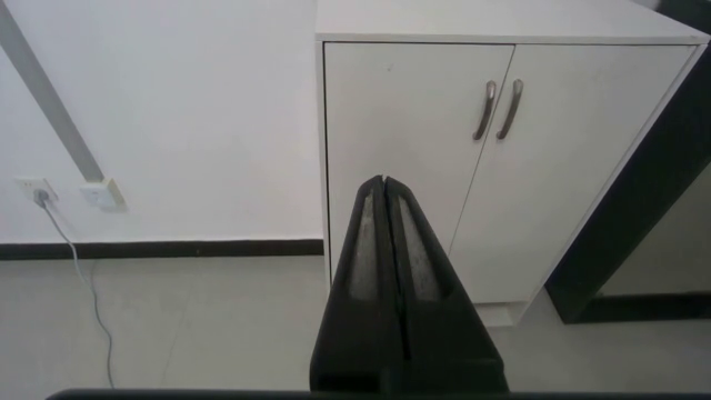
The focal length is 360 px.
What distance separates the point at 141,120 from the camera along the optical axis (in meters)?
0.91

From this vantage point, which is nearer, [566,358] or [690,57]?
[690,57]

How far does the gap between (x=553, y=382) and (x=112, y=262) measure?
144.9cm

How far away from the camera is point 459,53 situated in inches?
20.34

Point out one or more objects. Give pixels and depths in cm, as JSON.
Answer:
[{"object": "white cabinet", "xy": [501, 132], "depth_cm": 61.6}]

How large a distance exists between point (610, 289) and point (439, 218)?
67.6 centimetres

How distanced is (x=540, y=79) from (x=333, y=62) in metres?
0.32

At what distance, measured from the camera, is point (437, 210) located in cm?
74.5

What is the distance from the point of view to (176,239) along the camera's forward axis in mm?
1230

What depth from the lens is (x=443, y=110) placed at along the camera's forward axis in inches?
22.80

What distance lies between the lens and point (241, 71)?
0.84 meters

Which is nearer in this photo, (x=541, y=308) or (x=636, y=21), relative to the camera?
(x=636, y=21)

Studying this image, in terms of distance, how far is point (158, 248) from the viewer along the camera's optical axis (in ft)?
4.07

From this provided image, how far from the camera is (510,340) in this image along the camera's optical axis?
1123mm

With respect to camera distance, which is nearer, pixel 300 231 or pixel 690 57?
pixel 690 57

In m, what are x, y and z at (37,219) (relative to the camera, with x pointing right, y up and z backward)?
(-0.991, -0.047, -1.135)

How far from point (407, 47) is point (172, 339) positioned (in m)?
1.04

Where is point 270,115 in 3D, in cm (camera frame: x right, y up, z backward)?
(-21.1, 22.5, -92.0)
